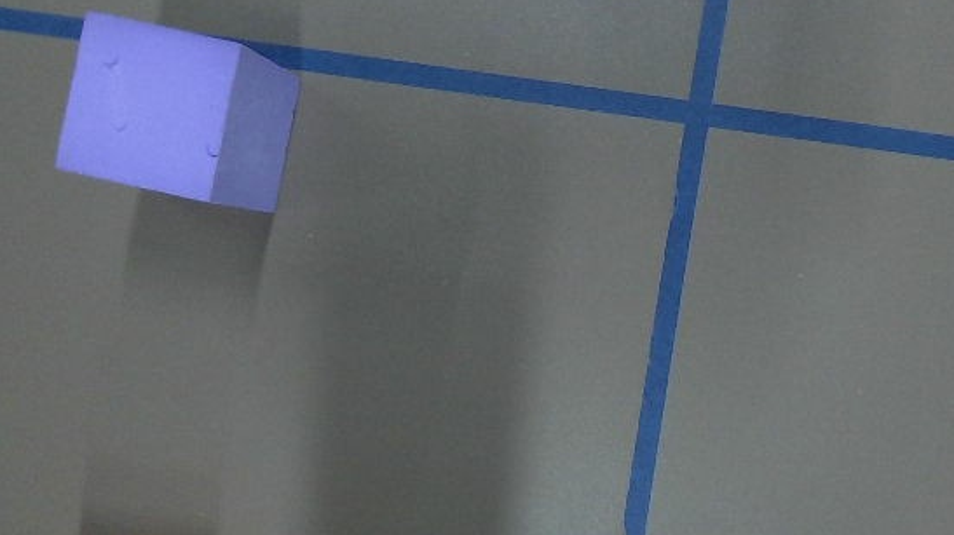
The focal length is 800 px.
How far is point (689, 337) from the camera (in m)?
0.346
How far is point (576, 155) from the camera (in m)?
0.347
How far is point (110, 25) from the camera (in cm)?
29.5
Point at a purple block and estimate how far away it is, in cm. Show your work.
Position in the image: (178, 112)
Edges: (163, 190), (196, 35)
Apparent size = √((196 − 163)² + (190 − 35)²) = 158 px
Physical size ≈ 5.8 cm
Distance = focal length × physical size / apparent size = 800 × 5.8 / 158 = 29.4 cm
